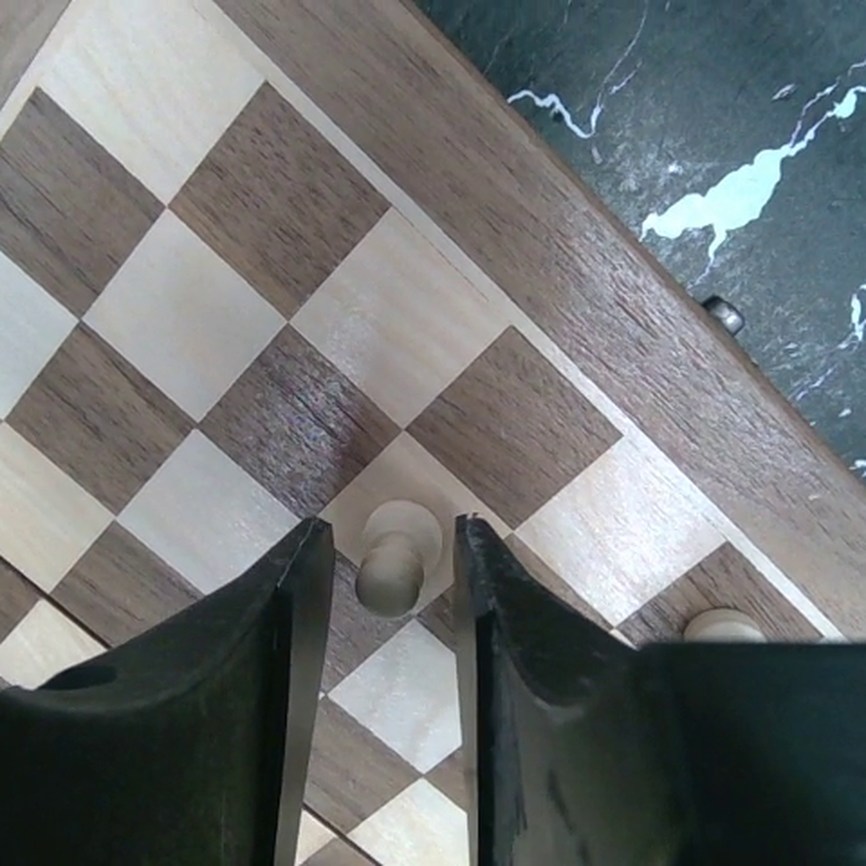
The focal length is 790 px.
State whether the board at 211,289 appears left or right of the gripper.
left
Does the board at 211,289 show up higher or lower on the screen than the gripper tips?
higher
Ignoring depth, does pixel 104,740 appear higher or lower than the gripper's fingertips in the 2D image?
lower
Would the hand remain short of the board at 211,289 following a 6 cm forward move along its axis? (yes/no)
no
